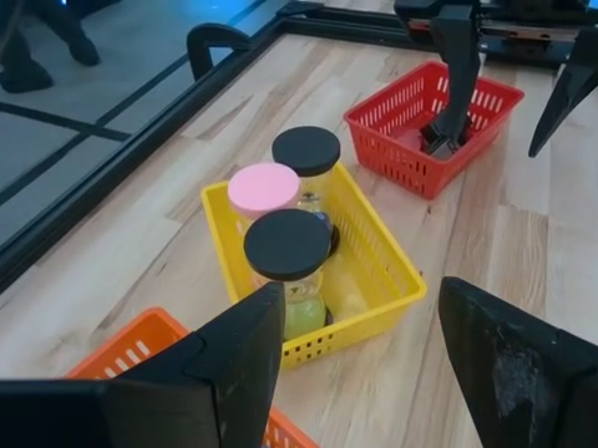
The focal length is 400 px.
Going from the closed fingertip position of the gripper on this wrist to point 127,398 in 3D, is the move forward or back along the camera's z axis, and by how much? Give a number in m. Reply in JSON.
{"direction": "back", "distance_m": 0.071}

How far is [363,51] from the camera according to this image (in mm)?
590

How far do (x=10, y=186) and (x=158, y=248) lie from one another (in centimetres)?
187.9

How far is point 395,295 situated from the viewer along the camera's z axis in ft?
0.89

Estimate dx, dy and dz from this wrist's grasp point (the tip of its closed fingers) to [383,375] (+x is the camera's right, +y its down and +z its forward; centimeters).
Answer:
(3.7, 8.0, 15.5)

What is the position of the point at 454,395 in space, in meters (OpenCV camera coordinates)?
(0.100, 0.110, 0.249)

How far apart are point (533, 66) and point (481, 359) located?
0.58 m

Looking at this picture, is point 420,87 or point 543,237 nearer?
point 543,237

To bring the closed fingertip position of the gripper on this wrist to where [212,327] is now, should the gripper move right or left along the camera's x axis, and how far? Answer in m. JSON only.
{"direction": "left", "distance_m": 0.035}

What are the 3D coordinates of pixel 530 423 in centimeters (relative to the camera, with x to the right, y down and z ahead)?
(3.9, 3.4, 6.4)

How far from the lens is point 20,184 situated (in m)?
1.85

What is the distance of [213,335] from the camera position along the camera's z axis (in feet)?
0.24

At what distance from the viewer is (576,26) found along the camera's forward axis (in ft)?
0.78

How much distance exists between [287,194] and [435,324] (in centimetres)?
14.5

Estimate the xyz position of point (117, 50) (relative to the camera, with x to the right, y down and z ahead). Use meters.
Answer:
(-1.189, -1.145, 2.752)

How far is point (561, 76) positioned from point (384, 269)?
16.6 cm

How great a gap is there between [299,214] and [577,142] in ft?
1.18

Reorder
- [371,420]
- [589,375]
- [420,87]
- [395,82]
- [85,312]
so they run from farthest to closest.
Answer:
[420,87]
[395,82]
[85,312]
[371,420]
[589,375]

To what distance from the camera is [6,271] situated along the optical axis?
0.34 m

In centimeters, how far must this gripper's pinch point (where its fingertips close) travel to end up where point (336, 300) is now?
20.1

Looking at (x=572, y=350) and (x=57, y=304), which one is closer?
(x=572, y=350)

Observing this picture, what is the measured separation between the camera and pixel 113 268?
347 mm

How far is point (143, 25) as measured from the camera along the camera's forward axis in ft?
9.84

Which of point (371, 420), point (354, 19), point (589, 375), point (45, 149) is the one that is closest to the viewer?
point (589, 375)

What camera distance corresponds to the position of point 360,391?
25.7cm

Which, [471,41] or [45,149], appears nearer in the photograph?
[471,41]

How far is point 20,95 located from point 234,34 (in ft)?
7.98
